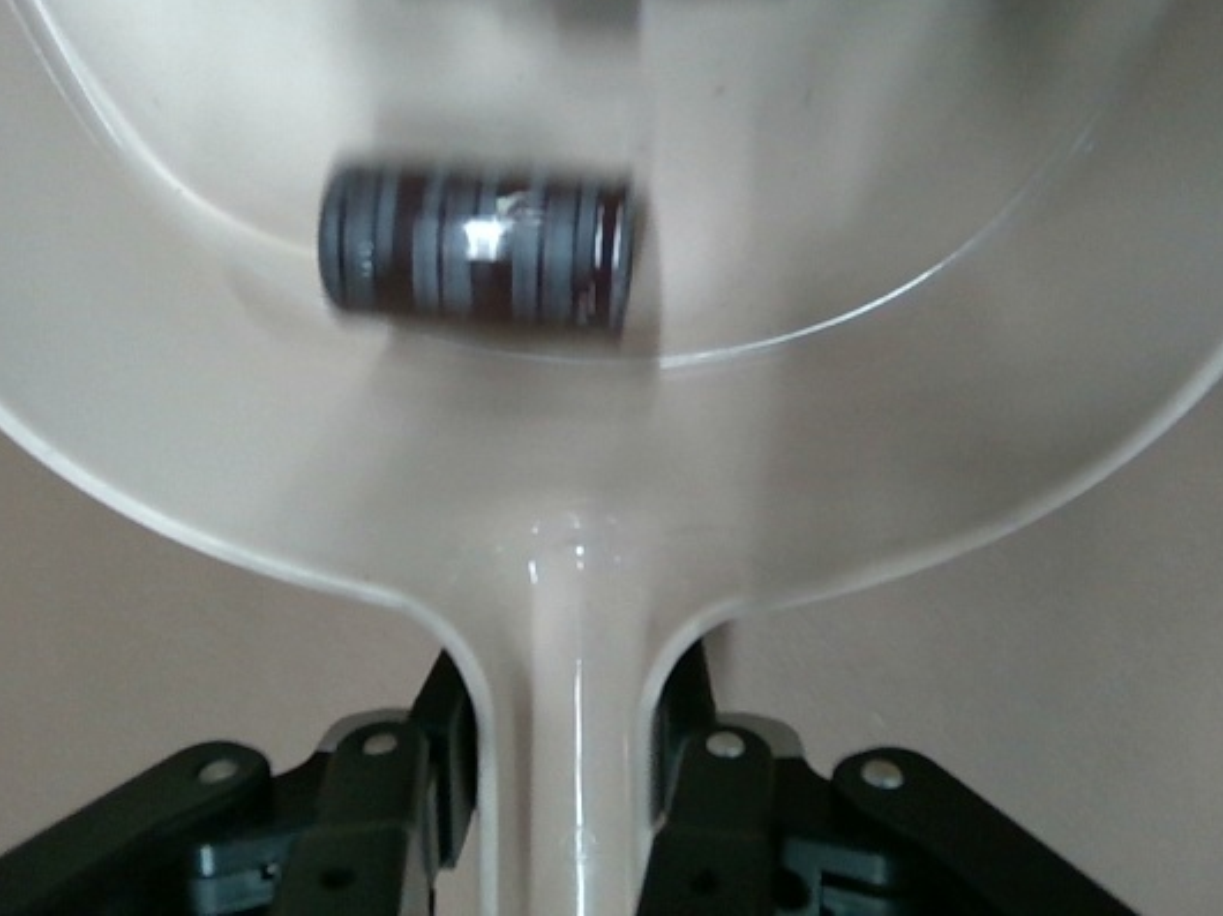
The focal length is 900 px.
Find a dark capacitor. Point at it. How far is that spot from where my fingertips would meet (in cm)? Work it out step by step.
Where the fingertips would meet: pixel (574, 710), depth ≈ 16.4 cm
Dark capacitor: pixel (492, 245), depth ≈ 15.8 cm
Forward = object depth - fingertip depth = 15.8 - 16.4 = -0.6 cm
Right of the fingertips ≈ -1.4 cm
Down from the fingertips ≈ -8.5 cm
Distance = √(forward² + right² + down²) = √((-0.6)² + (-1.4)² + (-8.5)²) = 8.6 cm
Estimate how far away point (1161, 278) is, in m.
0.137
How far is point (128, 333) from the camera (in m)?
0.149
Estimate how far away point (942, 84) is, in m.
0.164
